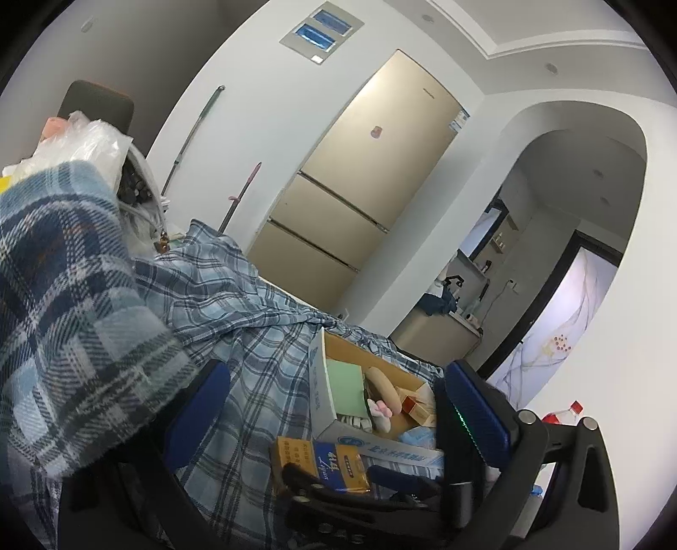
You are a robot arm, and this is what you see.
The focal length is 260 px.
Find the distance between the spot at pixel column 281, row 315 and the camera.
39.1 centimetres
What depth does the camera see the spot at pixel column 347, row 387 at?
32.3 centimetres
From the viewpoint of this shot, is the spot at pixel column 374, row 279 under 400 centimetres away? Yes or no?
yes
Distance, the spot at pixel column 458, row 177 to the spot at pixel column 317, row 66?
113.4 centimetres
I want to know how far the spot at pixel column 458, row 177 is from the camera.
138.4 centimetres
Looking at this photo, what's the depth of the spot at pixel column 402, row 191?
117.4 centimetres
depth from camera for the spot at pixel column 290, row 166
146.1 centimetres
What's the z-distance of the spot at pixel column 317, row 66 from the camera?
119.5 centimetres
